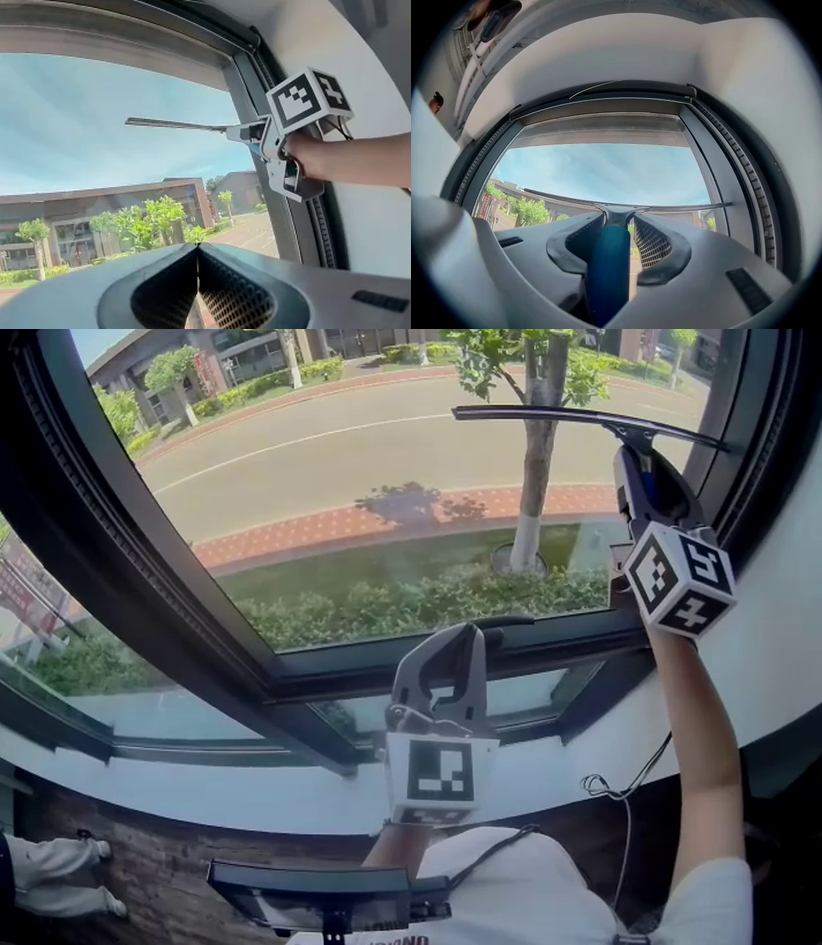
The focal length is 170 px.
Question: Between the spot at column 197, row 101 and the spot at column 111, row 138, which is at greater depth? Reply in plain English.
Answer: My answer is the spot at column 197, row 101.

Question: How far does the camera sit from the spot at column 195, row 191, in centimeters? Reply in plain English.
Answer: Depth: 43.9 cm.

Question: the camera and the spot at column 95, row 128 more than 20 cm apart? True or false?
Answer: true

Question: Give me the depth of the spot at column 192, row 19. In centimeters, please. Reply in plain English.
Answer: Its depth is about 35.2 cm.

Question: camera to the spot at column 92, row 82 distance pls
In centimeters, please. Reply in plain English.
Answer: 33.6 cm from the camera.

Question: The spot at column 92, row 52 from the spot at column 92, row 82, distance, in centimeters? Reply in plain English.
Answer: I'd say 8.7 cm.

